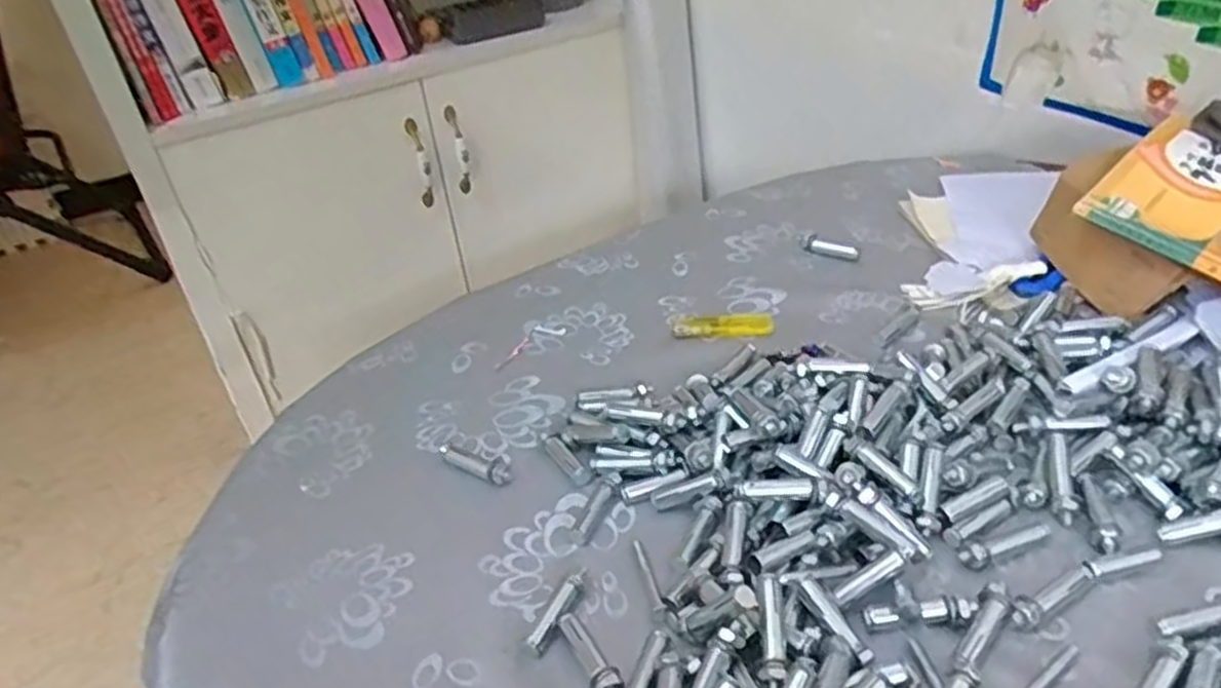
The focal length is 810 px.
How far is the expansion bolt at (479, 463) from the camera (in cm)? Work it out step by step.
Edges: (440, 456), (511, 475)
True span ≈ 4.8 cm
Span in pixels = √((511 - 440)² + (475 - 456)²) = 73 px
Distance = focal length · true span / span in pixels = 810 · 4.8 / 73 = 53.3 cm
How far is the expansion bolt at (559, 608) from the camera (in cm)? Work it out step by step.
Edges: (584, 570), (529, 651)
True span ≈ 5.2 cm
Span in pixels = √((584 - 529)² + (651 - 570)²) = 98 px
Distance = focal length · true span / span in pixels = 810 · 5.2 / 98 = 43.0 cm
